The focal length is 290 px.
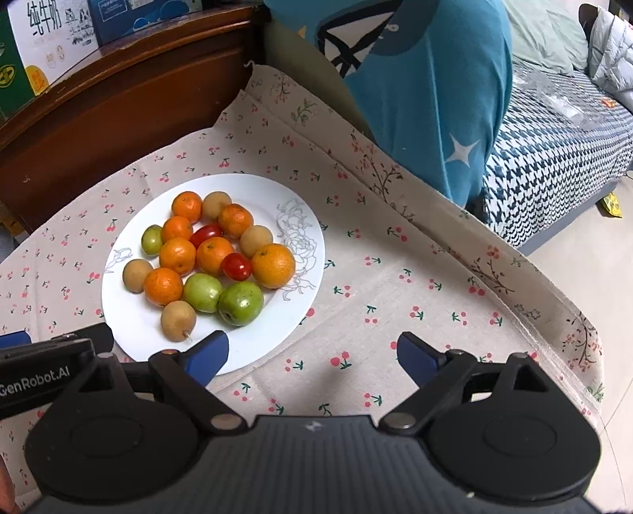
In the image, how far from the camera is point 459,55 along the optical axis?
0.382 ft

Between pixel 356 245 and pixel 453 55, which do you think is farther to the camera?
pixel 356 245

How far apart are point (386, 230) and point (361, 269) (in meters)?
0.04

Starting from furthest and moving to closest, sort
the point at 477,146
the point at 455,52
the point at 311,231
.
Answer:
the point at 311,231
the point at 477,146
the point at 455,52

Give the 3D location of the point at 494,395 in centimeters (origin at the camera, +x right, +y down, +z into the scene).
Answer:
(4.6, 3.3, 6.0)

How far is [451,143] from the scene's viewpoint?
0.529 feet

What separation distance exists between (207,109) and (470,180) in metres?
0.35

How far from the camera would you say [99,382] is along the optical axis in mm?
68

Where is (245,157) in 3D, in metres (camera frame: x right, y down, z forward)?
(-0.081, -0.130, 0.332)

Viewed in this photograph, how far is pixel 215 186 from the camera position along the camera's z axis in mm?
286

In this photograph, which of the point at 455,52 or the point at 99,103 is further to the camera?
the point at 99,103

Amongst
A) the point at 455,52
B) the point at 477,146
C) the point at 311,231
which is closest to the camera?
the point at 455,52

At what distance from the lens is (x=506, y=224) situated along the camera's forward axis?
0.31m

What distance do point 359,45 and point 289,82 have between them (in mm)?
128

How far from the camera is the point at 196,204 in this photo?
0.26 metres

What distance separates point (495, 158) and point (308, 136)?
18.9 cm

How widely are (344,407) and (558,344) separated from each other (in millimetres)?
182

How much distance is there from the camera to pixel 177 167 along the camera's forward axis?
0.33 meters

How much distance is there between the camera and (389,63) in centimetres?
15.3

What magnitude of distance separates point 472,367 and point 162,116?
1.411 feet

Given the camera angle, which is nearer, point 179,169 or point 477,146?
point 477,146

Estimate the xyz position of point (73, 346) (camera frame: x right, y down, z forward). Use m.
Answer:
(-0.093, 0.031, 0.083)

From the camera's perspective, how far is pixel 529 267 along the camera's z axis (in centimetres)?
17.0
